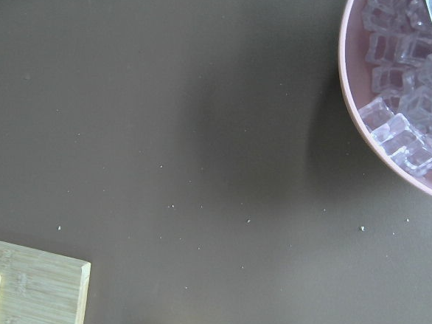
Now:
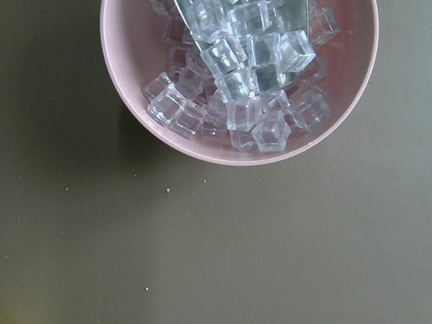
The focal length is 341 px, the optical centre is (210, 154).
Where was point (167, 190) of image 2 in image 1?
[362, 228]
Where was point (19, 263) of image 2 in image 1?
[199, 295]
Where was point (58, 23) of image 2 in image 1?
[242, 46]
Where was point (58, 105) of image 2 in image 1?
[241, 132]
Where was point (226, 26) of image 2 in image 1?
out of view
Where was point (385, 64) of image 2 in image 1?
out of view
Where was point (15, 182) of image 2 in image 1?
[196, 211]
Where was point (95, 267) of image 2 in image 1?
[278, 307]
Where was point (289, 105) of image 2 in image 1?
out of view
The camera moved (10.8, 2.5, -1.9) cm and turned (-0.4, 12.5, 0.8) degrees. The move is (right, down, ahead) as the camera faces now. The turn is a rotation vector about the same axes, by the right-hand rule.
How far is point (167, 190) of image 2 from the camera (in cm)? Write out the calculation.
Match in image 1: (362, 228)
Lens distortion: small
Corrected for the turn = (362, 228) rotated by (0.4, -12.5, -0.8) degrees = (280, 219)
Disparity in x = 280 - 167 = 113 px
Pixels from centre = 280 - 210 = 70 px
Depth = (focal length · move right - pixels from centre · move ahead) / disparity = (341 · 10.8 - 70 · (-1.9)) / 113 = (3682.8 - (-133)) / 113 = 3815.8 / 113 = 33.8 cm
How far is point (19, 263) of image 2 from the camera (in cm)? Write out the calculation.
Match in image 1: (199, 295)
Lens distortion: small
Corrected for the turn = (199, 295) rotated by (0.4, -12.5, -0.8) degrees = (125, 297)
Disparity in x = 125 - 19 = 106 px
Pixels from centre = 125 - 210 = -85 px
Depth = (focal length · move right - pixels from centre · move ahead) / disparity = (341 · 10.8 - (-85) · (-1.9)) / 106 = (3682.8 - 161.5) / 106 = 3521.3 / 106 = 33.2 cm
